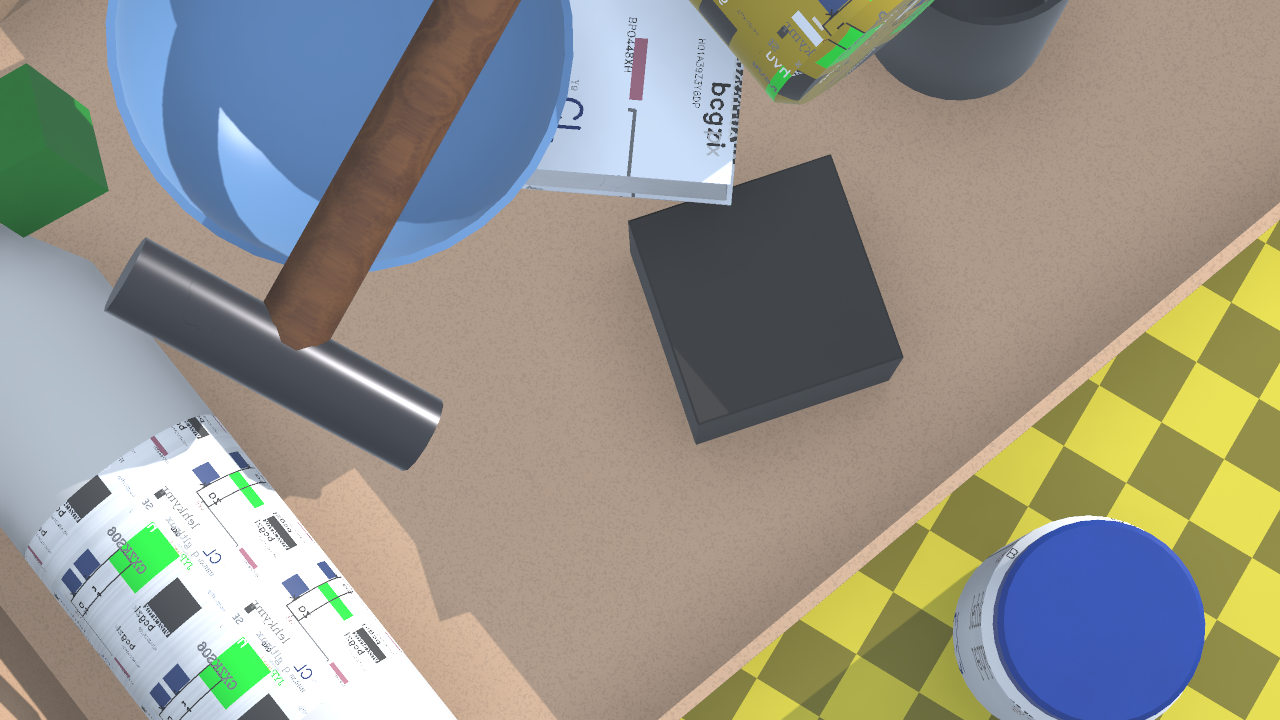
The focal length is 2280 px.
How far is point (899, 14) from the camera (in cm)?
78.5
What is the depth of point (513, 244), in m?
0.923
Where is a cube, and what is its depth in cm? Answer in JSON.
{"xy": [44, 152], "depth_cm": 82.7}
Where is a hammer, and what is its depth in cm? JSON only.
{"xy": [330, 259], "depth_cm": 73.1}
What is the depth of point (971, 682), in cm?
87.4
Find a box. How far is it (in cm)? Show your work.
Pixel: (764, 300)
Edge pixels: (658, 333), (869, 263)
Apparent size = sqrt((869 - 658)**2 + (333 - 263)**2) = 222 px
True size ~ 8.4 cm
Depth = focal length * true size / apparent size = 2280 * 8.4 / 222 = 86.3 cm
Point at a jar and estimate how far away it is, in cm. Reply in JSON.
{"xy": [1080, 624], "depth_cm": 79.3}
